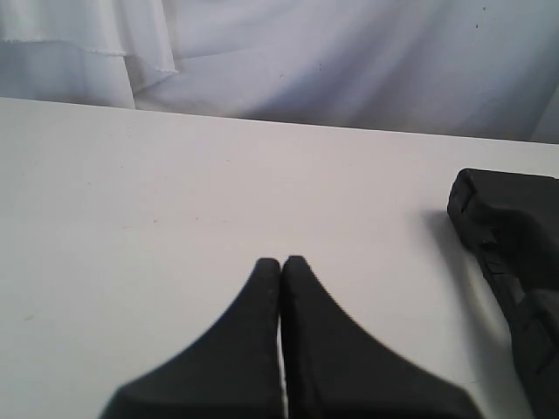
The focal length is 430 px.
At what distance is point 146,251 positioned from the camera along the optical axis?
1.354 ft

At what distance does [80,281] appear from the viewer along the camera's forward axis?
37.7 centimetres

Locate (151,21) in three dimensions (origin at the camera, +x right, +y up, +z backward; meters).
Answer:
(-0.225, 0.301, -0.773)

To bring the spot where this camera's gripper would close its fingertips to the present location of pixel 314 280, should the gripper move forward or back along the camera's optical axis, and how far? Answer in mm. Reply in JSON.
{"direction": "back", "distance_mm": 20}

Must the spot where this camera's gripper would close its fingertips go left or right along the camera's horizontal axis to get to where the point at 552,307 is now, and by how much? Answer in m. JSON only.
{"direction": "right", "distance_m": 0.181}

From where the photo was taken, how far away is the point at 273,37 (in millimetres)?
794

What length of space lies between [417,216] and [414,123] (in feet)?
1.448

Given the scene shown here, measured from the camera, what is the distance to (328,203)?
19.64 inches

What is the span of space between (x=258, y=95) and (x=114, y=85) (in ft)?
0.874

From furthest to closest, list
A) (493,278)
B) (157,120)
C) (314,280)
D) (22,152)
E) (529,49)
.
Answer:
(529,49) → (157,120) → (22,152) → (493,278) → (314,280)

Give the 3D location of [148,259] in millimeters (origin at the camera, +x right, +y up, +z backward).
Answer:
(-121, -65, -405)

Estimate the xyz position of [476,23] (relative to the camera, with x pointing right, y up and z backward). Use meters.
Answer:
(0.350, 0.294, -0.765)

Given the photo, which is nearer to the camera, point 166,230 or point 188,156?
point 166,230

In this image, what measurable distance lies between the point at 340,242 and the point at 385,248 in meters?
0.046

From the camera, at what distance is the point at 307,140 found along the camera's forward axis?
2.095ft

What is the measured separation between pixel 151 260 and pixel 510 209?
333 mm

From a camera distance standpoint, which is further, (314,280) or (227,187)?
(227,187)

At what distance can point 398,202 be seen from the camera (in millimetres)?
508

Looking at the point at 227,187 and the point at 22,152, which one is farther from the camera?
the point at 22,152

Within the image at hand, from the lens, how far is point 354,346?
7.2cm

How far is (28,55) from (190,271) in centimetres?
62.1

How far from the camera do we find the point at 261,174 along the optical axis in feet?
1.801

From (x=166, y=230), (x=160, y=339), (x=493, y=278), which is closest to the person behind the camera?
(x=160, y=339)

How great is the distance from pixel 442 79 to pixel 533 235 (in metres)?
0.524

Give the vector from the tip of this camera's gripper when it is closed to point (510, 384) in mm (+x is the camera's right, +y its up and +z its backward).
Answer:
(166, -109, -194)

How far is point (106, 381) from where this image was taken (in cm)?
30.0

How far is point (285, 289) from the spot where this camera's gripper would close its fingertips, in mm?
25
